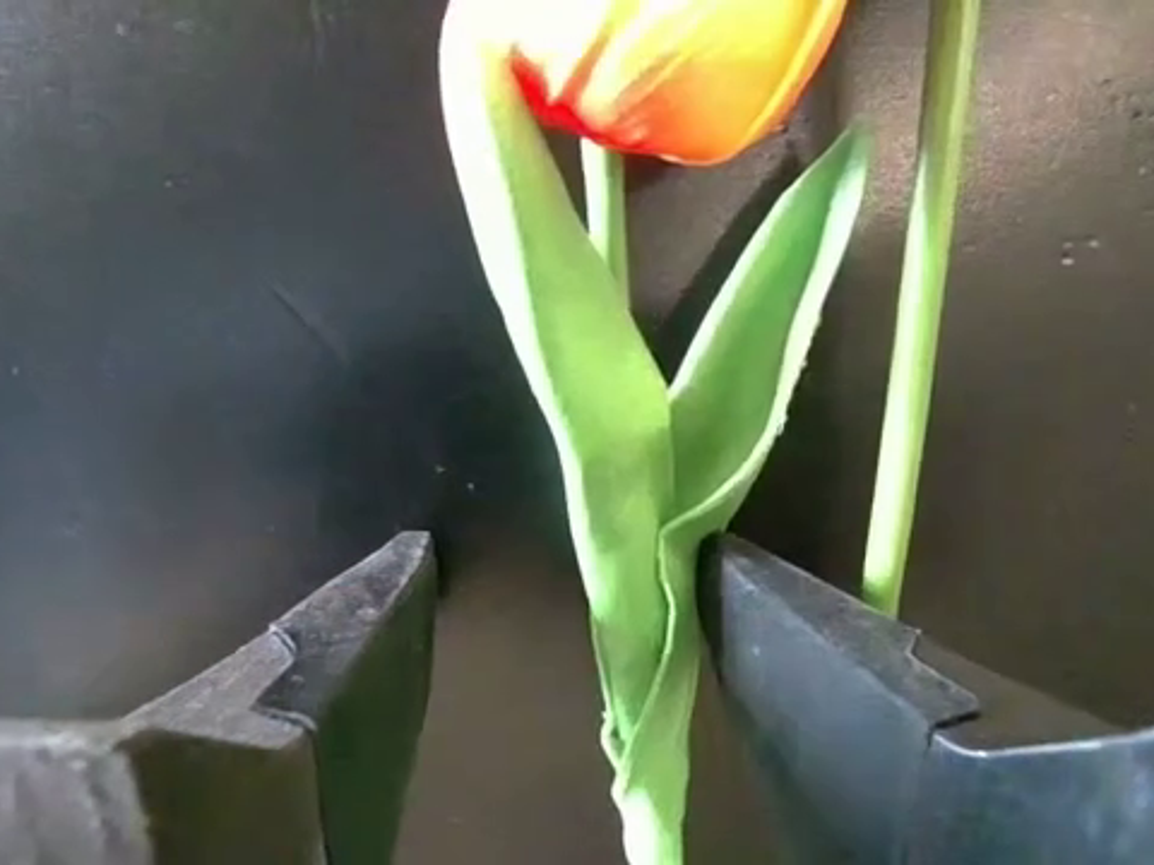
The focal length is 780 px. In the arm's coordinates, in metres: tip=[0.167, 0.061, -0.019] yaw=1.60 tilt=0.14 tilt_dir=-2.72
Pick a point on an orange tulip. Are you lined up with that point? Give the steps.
Orange tulip: at (662, 70)
Where the gripper would land: (581, 574)
Gap right in the image ≈ 0.006 m
Gap up in the image ≈ 0.060 m
Image right, in the arm's axes = (cos(yaw), sin(yaw)) = (cos(1.60), sin(1.60)) = (-0.029, 1.000)
Image up, in the arm's axes = (-sin(yaw), cos(yaw)) = (-1.000, -0.029)
Move = gap right * image right + gap up * image up = 0.006 * (-0.029, 1.000) + 0.060 * (-1.000, -0.029) = (-0.060, 0.004) m
Goal = tip + move = (0.167, 0.061) + (-0.060, 0.004) = (0.107, 0.065) m
Distance to move = sqrt((-0.060)^2 + 0.004^2) = 0.060 m
Lined up (within 0.02 m)? 0.060 >= 0.02, so no
